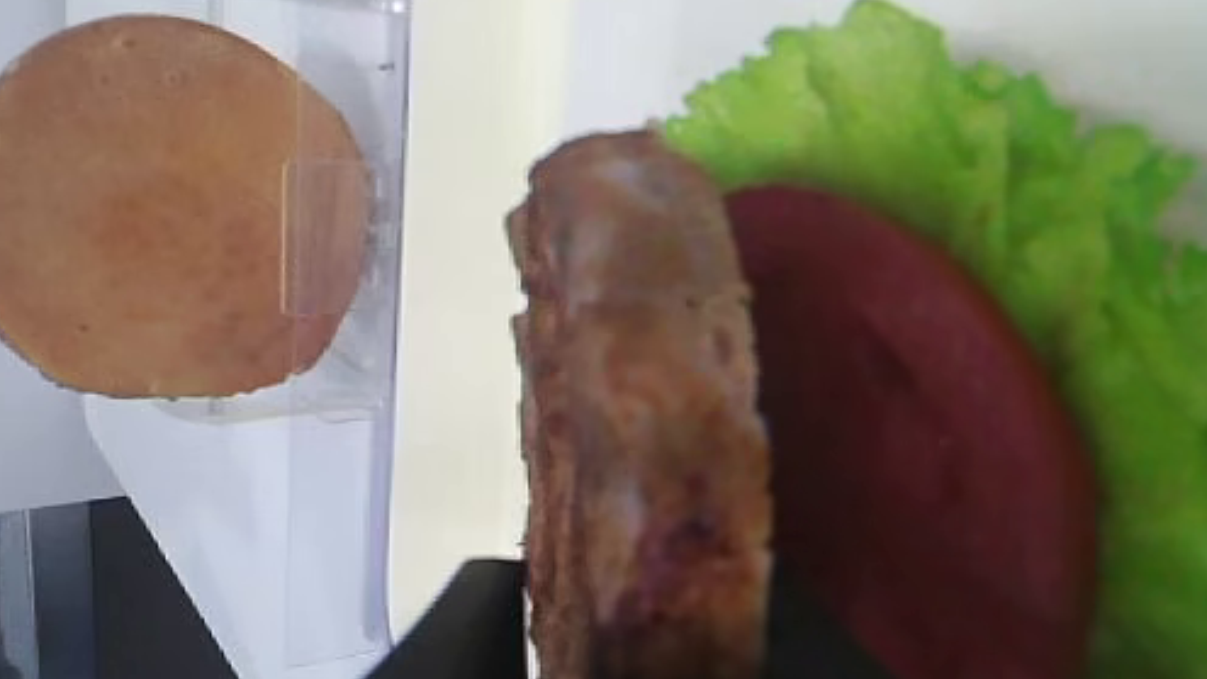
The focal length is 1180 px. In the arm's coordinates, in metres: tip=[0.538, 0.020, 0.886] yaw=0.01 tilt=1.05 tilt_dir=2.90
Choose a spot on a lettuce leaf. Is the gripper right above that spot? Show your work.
Lettuce leaf: pixel (1166, 344)
Spot straight below the gripper: (856, 570)
Gap right in the picture ≈ 0.032 m
Gap up in the picture ≈ 0.030 m
Picture right, in the arm's axes = (cos(yaw), sin(yaw)) = (cos(0.01), sin(0.01)) = (1.000, 0.010)
Picture up, in the arm's axes = (-sin(yaw), cos(yaw)) = (-0.010, 1.000)
Move = gap right × picture right + gap up × picture up = 0.032 × (1.000, 0.010) + 0.030 × (-0.010, 1.000) = (0.032, 0.030) m
Target = tip + move = (0.538, 0.020) + (0.032, 0.030) = (0.570, 0.050) m
Length of the move = √(0.032² + 0.030²) = 0.044 m
Lined up (within 0.02 m)? 0.044 ≥ 0.02, so no
